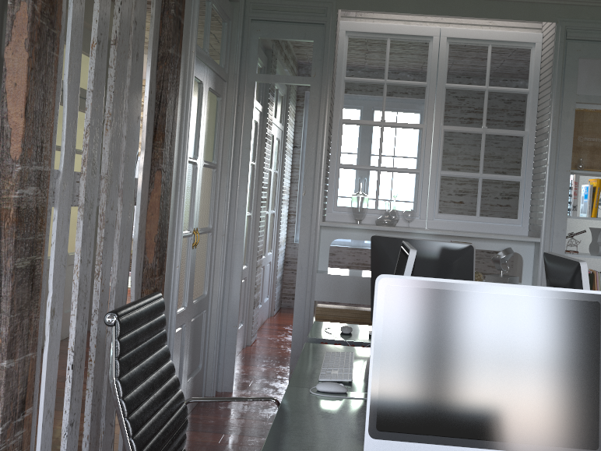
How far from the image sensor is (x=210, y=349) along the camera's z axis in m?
4.64

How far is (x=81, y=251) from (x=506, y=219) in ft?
11.0

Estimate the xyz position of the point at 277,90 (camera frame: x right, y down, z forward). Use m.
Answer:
(-0.24, -1.39, 7.11)

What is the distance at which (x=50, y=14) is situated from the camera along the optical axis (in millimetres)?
1952

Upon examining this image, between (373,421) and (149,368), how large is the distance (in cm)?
91

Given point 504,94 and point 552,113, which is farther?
point 504,94

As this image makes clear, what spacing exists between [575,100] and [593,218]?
2.63 ft

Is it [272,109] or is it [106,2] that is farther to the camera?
[272,109]

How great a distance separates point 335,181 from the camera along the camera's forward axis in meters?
5.03

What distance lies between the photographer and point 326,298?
4.71 m

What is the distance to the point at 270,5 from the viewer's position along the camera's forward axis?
466cm

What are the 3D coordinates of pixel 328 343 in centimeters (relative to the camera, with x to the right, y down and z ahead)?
(13, 54, 314)

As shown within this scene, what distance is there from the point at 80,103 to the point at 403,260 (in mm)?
4302

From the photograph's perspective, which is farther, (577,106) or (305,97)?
(305,97)

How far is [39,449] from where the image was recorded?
2.25 metres

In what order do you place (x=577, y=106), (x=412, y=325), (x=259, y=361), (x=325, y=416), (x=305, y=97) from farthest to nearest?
1. (x=305, y=97)
2. (x=577, y=106)
3. (x=259, y=361)
4. (x=325, y=416)
5. (x=412, y=325)

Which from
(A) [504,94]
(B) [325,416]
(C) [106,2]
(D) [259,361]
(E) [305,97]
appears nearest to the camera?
(B) [325,416]

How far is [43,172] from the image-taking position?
200 cm

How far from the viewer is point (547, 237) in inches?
179

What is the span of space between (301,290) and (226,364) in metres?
0.72

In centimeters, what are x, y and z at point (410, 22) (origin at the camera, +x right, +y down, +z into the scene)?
(80, -148, 495)

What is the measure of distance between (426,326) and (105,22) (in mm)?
1692

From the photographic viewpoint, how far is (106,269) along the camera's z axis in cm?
268
